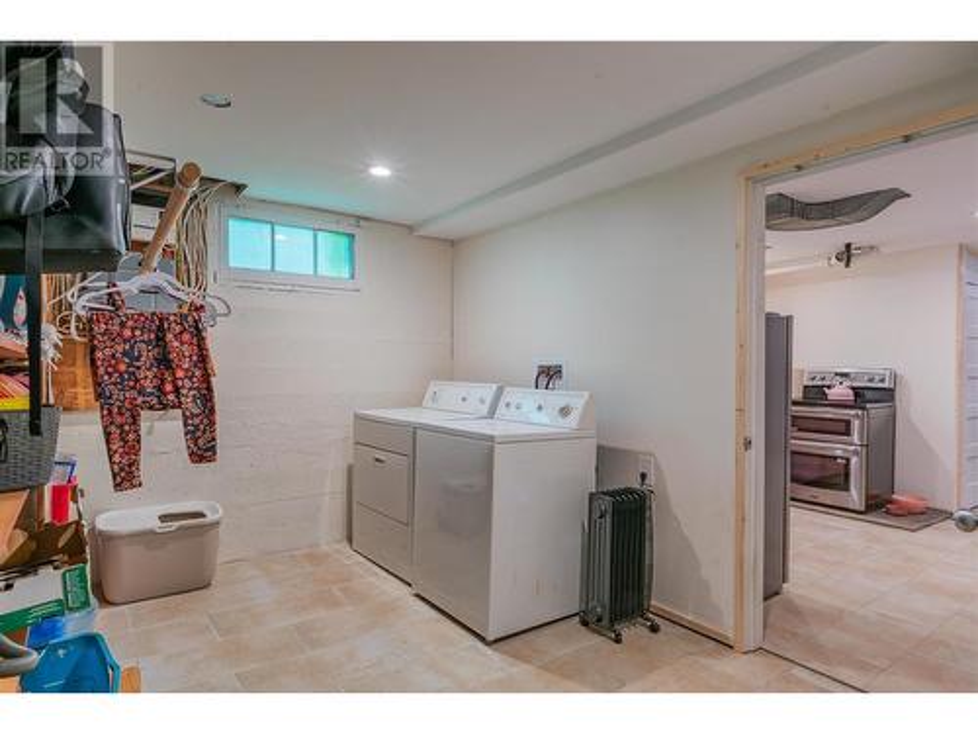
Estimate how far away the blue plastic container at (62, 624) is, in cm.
179.4
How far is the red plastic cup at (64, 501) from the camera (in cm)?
214.5
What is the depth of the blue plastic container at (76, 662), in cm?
159.2
